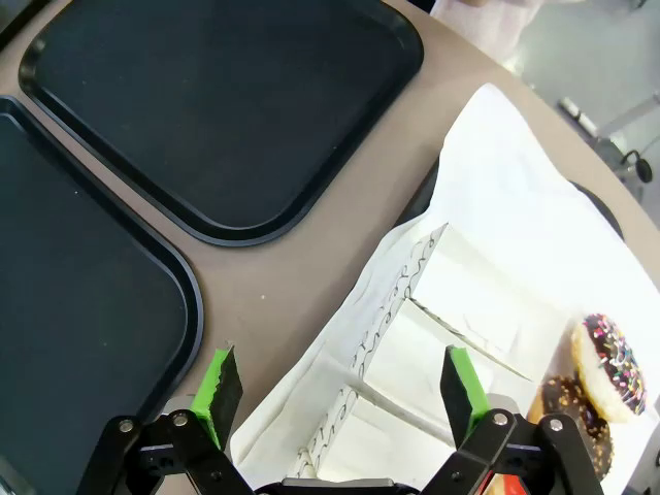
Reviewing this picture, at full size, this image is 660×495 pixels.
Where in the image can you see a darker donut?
(569, 409)

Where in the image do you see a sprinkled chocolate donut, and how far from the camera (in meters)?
(611,365), 0.203 meters

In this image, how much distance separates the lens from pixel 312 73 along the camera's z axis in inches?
11.11

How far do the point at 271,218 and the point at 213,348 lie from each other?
97 mm

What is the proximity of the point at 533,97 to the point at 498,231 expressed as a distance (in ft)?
0.581

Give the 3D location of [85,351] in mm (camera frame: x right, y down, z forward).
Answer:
(-176, 69, 221)

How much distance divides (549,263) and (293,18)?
0.991ft

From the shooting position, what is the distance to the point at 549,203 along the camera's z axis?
0.254 m

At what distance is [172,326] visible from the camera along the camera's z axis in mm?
234

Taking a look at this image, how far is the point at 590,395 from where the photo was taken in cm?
21.0

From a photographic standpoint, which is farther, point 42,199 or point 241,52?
point 241,52

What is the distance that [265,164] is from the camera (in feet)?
0.861

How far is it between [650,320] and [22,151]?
23.18 inches

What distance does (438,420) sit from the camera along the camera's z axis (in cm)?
19.4

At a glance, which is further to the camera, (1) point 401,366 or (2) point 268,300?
(2) point 268,300

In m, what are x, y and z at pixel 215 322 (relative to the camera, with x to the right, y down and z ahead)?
(-0.077, 0.045, 0.240)

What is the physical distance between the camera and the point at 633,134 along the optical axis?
45.90 inches

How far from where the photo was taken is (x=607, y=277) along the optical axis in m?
0.258
